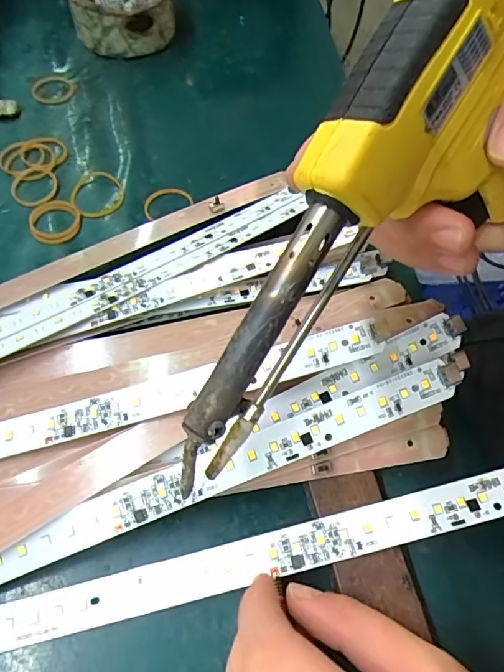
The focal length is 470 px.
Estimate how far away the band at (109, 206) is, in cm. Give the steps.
Opposite edges: (70, 195), (124, 195)
Physical size ≈ 3.6 cm
Size in pixels = 124 - 70 = 54 px
Depth = focal length · physical size / size in pixels = 470 · 3.6 / 54 = 31.3 cm
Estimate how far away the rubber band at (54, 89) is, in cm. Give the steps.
Opposite edges: (31, 89), (76, 89)
Physical size ≈ 3.5 cm
Size in pixels = 76 - 31 = 45 px
Depth = focal length · physical size / size in pixels = 470 · 3.5 / 45 = 36.6 cm
